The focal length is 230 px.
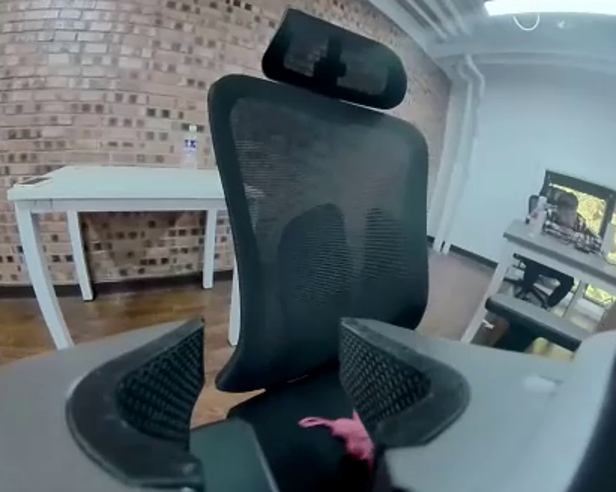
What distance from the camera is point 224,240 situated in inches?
54.74

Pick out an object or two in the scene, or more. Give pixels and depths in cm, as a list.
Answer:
- backrest (316, 228): 38.0 cm

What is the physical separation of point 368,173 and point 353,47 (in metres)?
0.286

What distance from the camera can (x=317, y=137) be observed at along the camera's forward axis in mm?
384

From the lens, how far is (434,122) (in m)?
2.514

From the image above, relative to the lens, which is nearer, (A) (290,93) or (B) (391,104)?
(A) (290,93)

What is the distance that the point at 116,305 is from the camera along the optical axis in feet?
3.244

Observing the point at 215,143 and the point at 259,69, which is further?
the point at 259,69

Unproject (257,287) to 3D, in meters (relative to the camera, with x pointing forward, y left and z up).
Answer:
(0.329, 0.073, -0.062)

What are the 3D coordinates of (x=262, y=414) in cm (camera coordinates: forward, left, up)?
(34.5, 6.7, -29.2)

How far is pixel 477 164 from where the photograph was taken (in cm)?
248.3

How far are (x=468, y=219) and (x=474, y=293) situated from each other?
1.196m

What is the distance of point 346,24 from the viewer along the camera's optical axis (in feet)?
4.135

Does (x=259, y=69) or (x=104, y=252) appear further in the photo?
(x=259, y=69)

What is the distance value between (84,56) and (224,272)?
59.06 inches

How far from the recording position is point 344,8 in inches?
46.78

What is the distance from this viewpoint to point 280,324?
35.4 cm

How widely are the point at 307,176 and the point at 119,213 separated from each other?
1.118 metres
